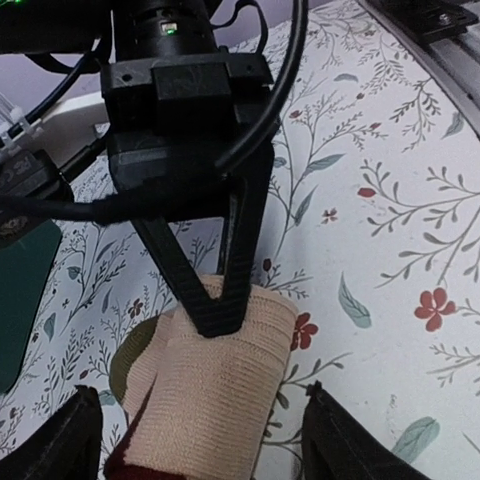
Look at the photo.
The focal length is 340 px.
With the camera held level facing south, which way from centre lies the floral cloth at (393, 234), west or east?
A) west B) east
Answer:
A
Suppose I mirror this picture across its vertical axis. Would the floral cloth at (393, 234) then appear on the left or right?
A) left B) right
Answer:
A
